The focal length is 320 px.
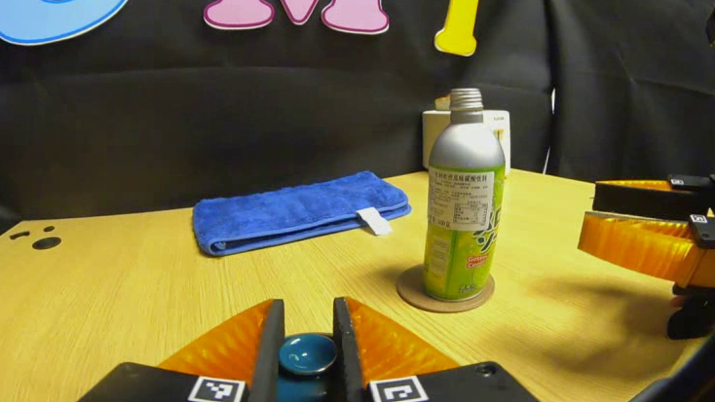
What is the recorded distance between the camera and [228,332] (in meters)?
0.107

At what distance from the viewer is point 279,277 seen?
1.043 ft

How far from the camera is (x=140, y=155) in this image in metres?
0.421

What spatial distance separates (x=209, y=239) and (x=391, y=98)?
48.0 centimetres

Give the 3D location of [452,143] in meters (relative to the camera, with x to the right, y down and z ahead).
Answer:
(0.071, -0.046, 0.220)

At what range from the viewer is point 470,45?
641mm

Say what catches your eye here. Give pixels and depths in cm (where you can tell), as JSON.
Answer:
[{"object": "wooden table", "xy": [95, 309], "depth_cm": 20.9}, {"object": "round coaster", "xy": [412, 291], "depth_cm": 27.7}, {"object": "teal teacup lid", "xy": [308, 355], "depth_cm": 11.2}, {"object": "white toaster", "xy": [497, 128]}, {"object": "folded blue towel", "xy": [300, 211], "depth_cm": 45.5}, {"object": "green label", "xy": [463, 211], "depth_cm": 22.7}]

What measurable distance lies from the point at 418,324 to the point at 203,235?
0.968 ft

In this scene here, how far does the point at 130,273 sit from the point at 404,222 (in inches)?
15.08

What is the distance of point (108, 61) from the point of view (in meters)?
0.312

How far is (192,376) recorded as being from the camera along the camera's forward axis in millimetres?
65

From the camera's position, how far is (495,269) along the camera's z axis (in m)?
0.304

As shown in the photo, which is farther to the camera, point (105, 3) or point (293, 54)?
point (293, 54)

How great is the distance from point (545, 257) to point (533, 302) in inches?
3.79

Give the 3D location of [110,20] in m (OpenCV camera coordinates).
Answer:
(-0.360, -0.296, 0.276)

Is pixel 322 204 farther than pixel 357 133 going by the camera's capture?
No

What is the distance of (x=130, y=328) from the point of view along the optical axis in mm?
198

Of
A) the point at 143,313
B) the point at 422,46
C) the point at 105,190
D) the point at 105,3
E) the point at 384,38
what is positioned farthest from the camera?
the point at 422,46
